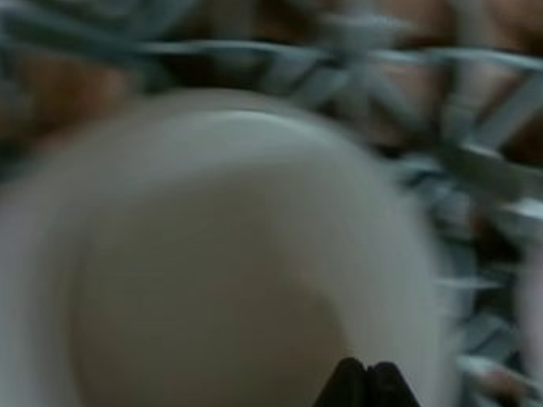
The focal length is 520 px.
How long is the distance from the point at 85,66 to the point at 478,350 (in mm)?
170

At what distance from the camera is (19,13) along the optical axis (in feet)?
0.603

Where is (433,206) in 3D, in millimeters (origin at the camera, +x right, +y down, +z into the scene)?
(57, 1, 175)

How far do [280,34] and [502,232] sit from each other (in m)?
0.103

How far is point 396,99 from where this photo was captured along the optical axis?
0.565 ft

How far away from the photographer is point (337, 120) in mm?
176

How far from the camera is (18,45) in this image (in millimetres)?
185

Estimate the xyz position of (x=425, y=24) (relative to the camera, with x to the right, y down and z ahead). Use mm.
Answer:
(52, -60, 168)

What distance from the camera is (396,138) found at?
17.4cm

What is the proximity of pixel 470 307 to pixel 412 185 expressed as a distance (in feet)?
0.166

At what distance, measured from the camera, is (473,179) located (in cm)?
17.3

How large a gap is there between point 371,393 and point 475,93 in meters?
0.122

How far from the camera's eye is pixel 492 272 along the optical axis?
178 millimetres

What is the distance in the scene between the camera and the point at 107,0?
0.180 m

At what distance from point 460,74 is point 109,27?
0.117 meters

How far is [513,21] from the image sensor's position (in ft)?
0.539

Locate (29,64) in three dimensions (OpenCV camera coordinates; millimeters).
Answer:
(-77, -45, 186)

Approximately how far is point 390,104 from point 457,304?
7.6cm
